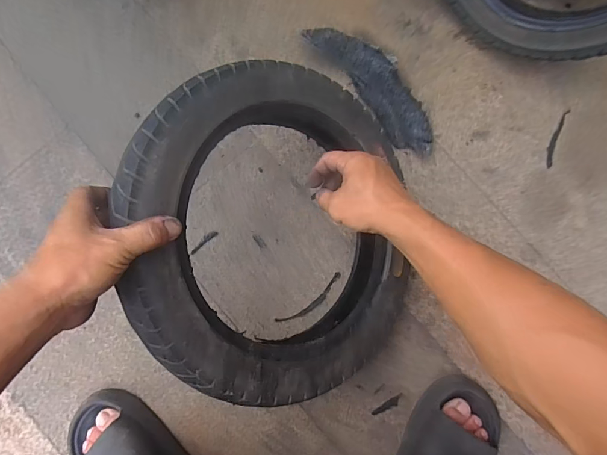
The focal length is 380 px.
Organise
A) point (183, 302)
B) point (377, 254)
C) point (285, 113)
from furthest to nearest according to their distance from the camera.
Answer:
point (377, 254) → point (285, 113) → point (183, 302)

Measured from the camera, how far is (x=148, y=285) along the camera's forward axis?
0.317m

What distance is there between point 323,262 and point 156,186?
293 mm

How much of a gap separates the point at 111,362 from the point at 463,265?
1.634 feet

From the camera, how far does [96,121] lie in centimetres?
58.2

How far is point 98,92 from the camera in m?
0.589

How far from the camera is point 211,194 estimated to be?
1.873 ft

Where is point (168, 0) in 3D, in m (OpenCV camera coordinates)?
(-0.208, -0.350, 0.592)

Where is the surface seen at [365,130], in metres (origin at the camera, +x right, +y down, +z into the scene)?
(0.075, -0.118, 0.466)

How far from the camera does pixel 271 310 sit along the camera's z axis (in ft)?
1.818

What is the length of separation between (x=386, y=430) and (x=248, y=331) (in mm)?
237

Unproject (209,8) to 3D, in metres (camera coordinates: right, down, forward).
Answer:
(-0.145, -0.338, 0.593)

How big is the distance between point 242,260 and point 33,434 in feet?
1.231

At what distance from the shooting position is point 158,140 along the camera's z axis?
327 mm

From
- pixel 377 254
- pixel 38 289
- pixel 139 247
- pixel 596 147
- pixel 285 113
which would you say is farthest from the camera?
pixel 596 147

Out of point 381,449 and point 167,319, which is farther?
point 381,449

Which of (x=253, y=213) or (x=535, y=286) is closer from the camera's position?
(x=535, y=286)

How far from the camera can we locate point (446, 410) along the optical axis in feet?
1.682

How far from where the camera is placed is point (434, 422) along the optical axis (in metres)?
0.495

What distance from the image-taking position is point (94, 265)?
27.6cm

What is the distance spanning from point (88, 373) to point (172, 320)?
1.050ft

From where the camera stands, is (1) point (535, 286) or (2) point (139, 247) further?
(2) point (139, 247)

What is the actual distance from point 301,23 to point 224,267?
0.387m
